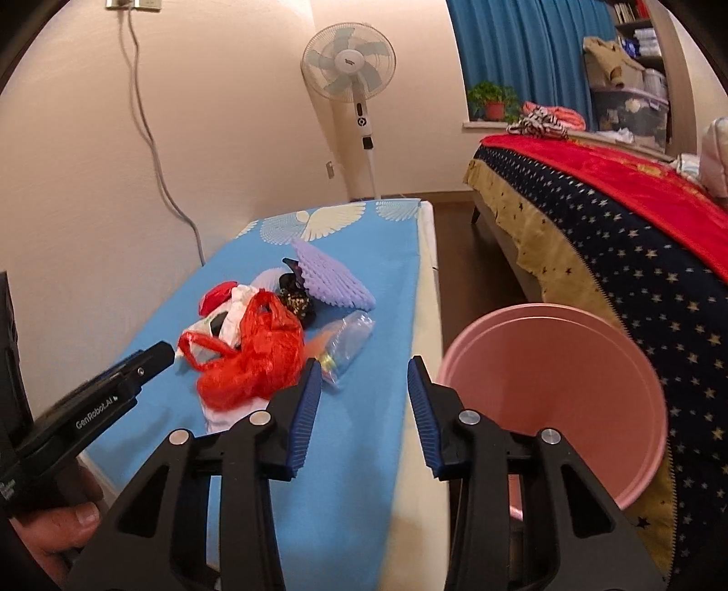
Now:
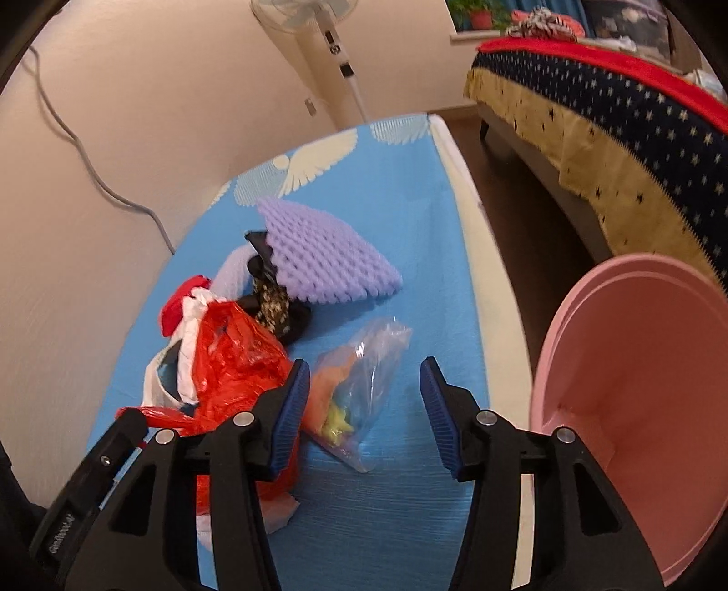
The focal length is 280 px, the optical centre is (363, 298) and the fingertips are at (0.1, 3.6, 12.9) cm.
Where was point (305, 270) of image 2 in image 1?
[322, 283]
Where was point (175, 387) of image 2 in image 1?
[217, 339]
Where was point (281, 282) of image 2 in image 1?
[306, 286]
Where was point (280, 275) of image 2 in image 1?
[306, 283]
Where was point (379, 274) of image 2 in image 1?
[362, 295]
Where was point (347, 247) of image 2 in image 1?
[346, 278]
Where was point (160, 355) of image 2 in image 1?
[202, 321]
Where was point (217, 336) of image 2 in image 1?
[259, 310]
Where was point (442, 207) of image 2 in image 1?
[410, 266]
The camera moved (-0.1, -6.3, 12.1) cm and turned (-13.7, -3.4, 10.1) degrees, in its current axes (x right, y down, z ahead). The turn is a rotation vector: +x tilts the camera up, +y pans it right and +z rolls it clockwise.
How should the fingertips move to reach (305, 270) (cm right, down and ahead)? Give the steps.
Match in image 1: (322, 283)
Lens distortion: small
Corrected for the turn = (322, 283) rotated by (13.7, 3.4, -10.1) degrees = (329, 221)
Parallax in y = 221 − 270 = -49 px
Pixels from centre = 221 − 298 = -77 px
Depth = (focal length × move down − pixels from centre × move ahead) / parallax = (280 × (-6.3) − (-77) × 12.1) / (-49) = (-1764 − (-931.7)) / (-49) = -832.3 / (-49) = 17.0 cm
Right of the camera = (x − centre x) × depth / focal length = (305 − 363) × 17.0 / 280 = -3.5 cm
Down from the camera = (y − centre y) × depth / focal length = (270 − 298) × 17.0 / 280 = -1.7 cm
Offset = (right, down, depth) − fingertips = (-3.5, -1.7, 17.0) − (0.1, 3.6, 12.9) = (-3.6, -5.3, 4.1) cm
Between the fingers? no
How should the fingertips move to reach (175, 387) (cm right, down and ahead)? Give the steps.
Match in image 1: (217, 339)
Lens distortion: too large to triangulate
Estimated depth ≈ 15.9 cm
Right of the camera ≈ -13.4 cm
Down from the camera ≈ 6.3 cm
Offset = (right, down, depth) − fingertips = (-13.4, 6.3, 15.9) − (0.1, 3.6, 12.9) = (-13.5, 2.7, 3.0) cm
Between the fingers? no
